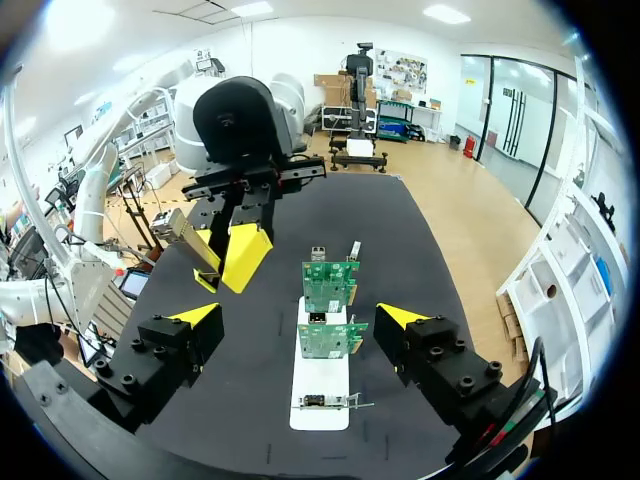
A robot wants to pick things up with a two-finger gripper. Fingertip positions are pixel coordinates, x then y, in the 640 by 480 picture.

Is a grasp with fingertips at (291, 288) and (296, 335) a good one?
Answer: No

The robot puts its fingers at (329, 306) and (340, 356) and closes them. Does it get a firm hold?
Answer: Yes

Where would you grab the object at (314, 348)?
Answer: [[286, 331], [374, 332]]

